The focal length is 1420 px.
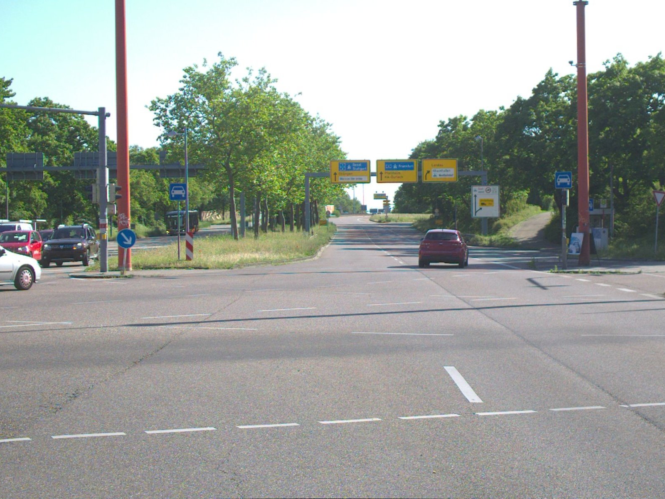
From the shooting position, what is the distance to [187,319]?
23.2 meters

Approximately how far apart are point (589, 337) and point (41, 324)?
8287mm

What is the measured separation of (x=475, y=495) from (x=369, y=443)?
2005 mm

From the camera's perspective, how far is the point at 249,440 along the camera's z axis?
415 inches

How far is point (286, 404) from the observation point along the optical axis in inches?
493

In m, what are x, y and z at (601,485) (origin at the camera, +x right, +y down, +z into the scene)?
(1.64, 1.43, 8.69)

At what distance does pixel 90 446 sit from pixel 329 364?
5.90m

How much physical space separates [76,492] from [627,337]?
12511 mm

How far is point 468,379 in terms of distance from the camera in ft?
47.3

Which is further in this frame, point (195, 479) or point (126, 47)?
point (126, 47)

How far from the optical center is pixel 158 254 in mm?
52438

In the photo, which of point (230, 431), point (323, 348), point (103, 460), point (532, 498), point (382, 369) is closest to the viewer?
point (532, 498)

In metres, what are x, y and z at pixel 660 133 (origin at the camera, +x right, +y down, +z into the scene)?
(16.99, -5.98, 73.85)

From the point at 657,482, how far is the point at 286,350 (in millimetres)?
9117

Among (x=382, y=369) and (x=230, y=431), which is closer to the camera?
(x=230, y=431)

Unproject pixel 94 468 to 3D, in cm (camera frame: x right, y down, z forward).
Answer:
(-156, 142, 932)

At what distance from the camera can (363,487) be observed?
8.65 meters

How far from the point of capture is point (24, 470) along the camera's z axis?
9.23 m

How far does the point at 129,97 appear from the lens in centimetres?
4790

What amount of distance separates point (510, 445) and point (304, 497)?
246 centimetres

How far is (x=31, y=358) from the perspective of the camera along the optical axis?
54.4ft

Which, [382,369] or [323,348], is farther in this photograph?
[323,348]

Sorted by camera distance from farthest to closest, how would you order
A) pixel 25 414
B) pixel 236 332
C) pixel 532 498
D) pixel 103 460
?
pixel 236 332 > pixel 25 414 > pixel 103 460 > pixel 532 498
